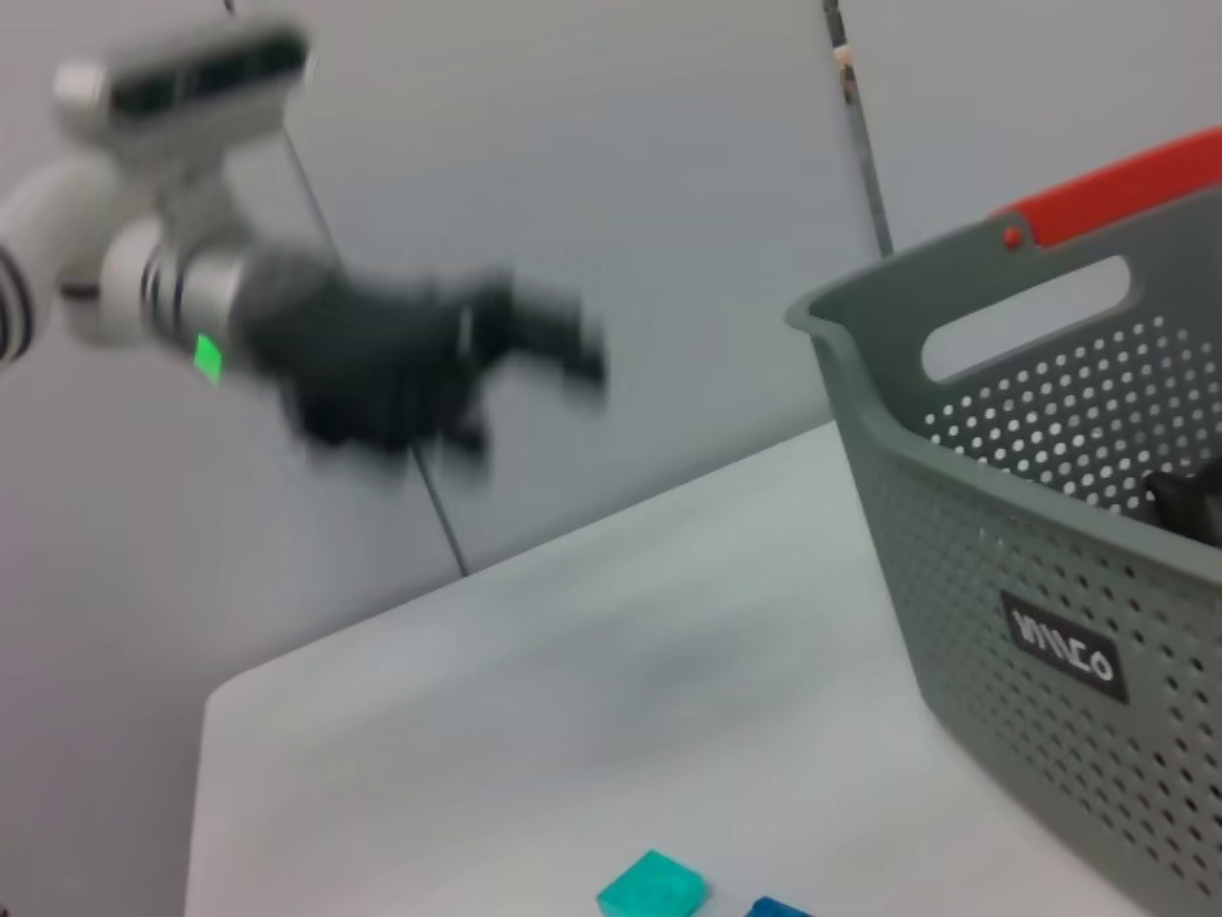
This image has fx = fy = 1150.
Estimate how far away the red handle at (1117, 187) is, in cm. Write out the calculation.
True span ~ 2.3 cm
Opposite edges: (1110, 167), (1128, 215)
Apparent span = sqrt((1128 - 1110)**2 + (215 - 167)**2) = 51 px
Depth = focal length * true span / apparent span = 1150 * 2.3 / 51 = 51.9 cm
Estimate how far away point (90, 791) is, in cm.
88.5
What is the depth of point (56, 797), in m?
0.880
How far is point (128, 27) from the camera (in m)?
0.746
